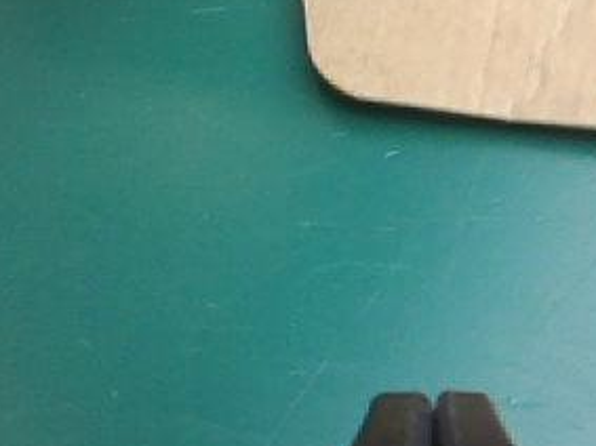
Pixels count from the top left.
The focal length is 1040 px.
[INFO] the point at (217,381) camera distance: 21 cm.
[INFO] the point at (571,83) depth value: 24 cm.
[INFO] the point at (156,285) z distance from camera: 23 cm.
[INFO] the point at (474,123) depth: 24 cm.
